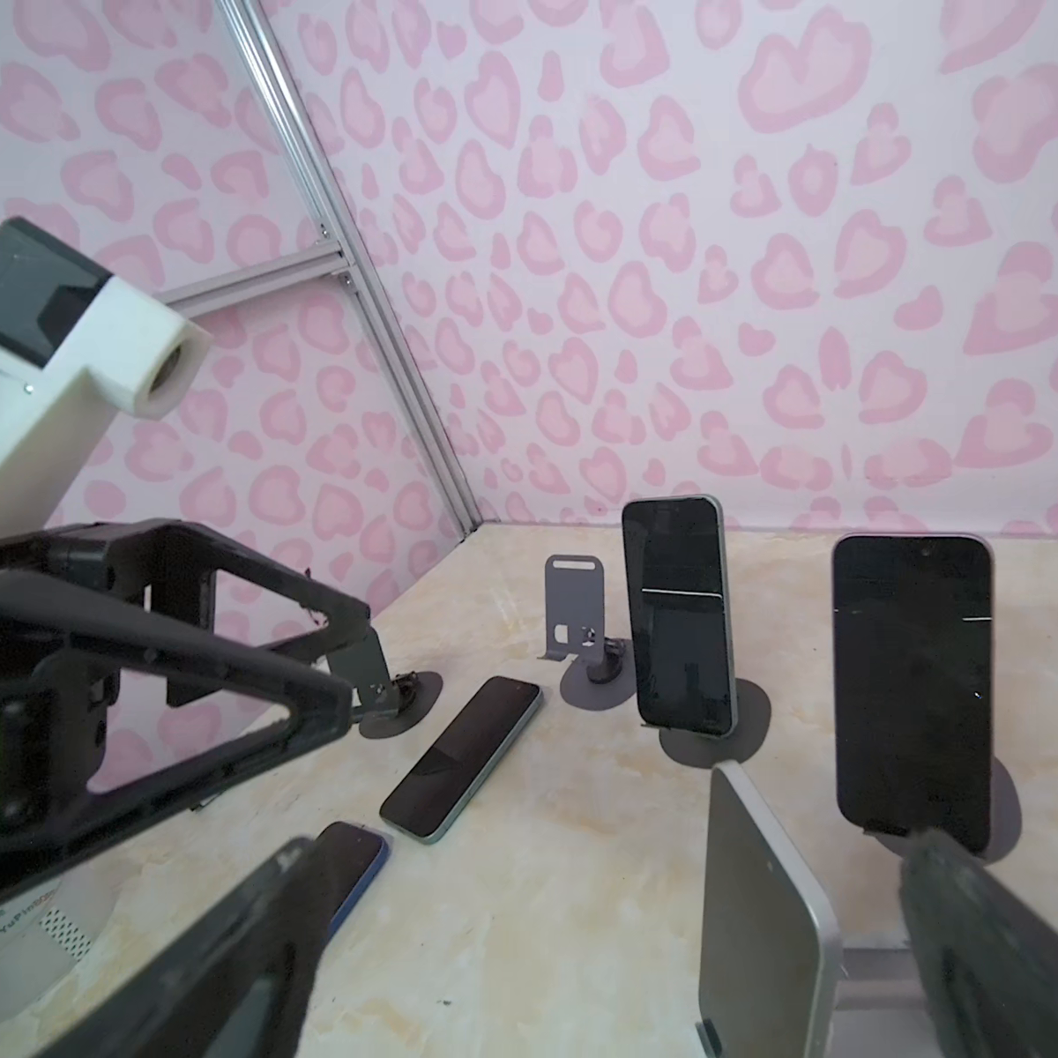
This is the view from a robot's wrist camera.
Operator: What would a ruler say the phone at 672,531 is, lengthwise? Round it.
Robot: approximately 0.14 meters
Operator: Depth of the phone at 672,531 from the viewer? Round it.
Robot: approximately 0.38 meters
